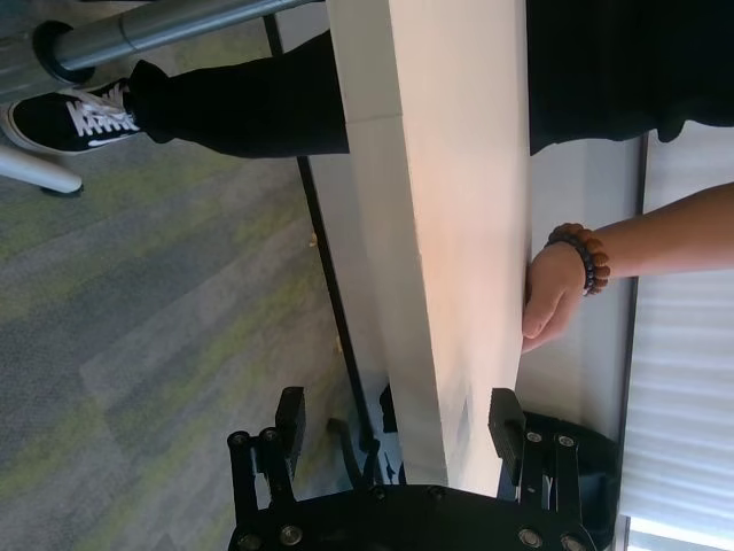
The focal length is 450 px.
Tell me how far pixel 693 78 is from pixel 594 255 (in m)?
0.246

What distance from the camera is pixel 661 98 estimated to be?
0.497m

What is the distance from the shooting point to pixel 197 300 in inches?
43.01

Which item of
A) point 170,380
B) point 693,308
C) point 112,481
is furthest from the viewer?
point 693,308

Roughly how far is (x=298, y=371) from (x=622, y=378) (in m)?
1.037

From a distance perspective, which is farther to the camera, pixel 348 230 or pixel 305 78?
pixel 348 230

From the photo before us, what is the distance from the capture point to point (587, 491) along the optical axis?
1.473 m

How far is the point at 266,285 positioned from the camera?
1.342 meters

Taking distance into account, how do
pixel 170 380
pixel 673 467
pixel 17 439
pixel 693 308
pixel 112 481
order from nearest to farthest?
pixel 17 439
pixel 112 481
pixel 170 380
pixel 693 308
pixel 673 467

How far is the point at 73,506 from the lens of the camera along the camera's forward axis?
2.706 feet

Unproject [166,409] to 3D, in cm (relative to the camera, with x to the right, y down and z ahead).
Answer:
(-45.0, 29.4, 101.1)

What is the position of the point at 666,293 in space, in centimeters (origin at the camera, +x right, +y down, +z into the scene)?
(84.1, 4.2, 125.7)

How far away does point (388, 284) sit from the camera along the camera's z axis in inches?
5.44

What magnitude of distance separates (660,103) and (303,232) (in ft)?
3.791

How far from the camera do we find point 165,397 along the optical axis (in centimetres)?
101.1

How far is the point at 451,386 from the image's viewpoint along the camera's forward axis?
165 millimetres

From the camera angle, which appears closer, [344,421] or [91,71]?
[91,71]

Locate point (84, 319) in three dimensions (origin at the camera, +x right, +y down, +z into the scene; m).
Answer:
(-0.527, 0.077, 0.837)

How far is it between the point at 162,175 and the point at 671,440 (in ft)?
5.534

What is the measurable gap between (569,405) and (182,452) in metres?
1.222

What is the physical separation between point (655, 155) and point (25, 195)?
134.5 cm

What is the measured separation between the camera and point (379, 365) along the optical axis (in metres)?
1.769

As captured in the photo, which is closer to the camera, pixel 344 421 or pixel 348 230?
pixel 348 230
